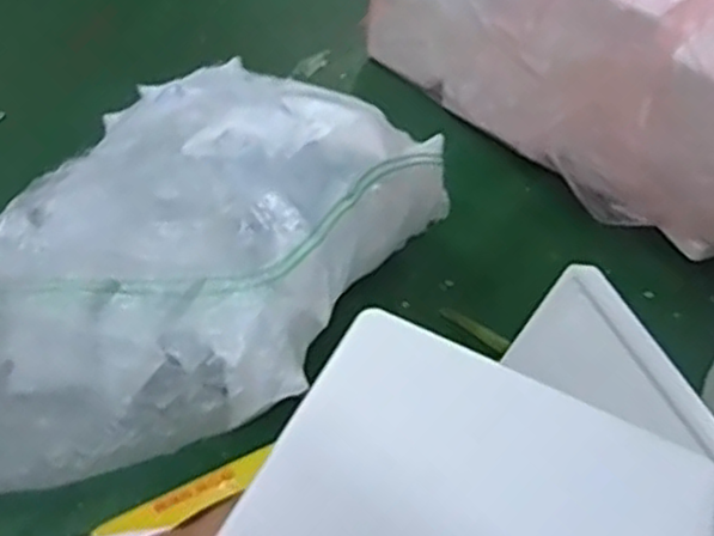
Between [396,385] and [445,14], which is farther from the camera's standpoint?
[445,14]

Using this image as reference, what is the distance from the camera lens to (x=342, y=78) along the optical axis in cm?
171.3

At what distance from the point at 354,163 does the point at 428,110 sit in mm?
583

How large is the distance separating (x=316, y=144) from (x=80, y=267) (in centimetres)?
34.4

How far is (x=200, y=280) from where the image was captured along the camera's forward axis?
1.071 m

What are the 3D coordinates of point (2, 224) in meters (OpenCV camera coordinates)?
(-0.495, -0.061, 1.133)

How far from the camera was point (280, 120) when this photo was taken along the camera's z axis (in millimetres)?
1111

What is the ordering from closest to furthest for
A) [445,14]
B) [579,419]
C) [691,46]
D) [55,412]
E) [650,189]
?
[579,419] < [55,412] < [691,46] < [650,189] < [445,14]

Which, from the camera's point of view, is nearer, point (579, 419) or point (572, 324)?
point (579, 419)

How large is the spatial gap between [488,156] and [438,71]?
0.197 meters

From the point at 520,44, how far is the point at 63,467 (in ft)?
3.047

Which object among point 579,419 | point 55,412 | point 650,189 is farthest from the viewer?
point 650,189

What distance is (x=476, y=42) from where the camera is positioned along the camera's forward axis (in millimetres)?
1472

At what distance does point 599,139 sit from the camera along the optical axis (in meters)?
1.391

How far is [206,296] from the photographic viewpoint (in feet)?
3.476

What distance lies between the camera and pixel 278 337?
107.1 cm

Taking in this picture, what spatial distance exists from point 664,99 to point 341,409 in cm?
81.6

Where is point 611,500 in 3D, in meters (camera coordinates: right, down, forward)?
(0.158, 0.144, 0.543)

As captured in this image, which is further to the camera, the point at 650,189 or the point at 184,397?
the point at 650,189

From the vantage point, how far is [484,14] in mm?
1413

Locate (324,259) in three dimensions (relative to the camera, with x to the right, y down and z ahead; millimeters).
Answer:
(-43, -12, 1078)

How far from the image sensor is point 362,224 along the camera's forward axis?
1.120 meters

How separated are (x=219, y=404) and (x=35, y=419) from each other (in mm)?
220
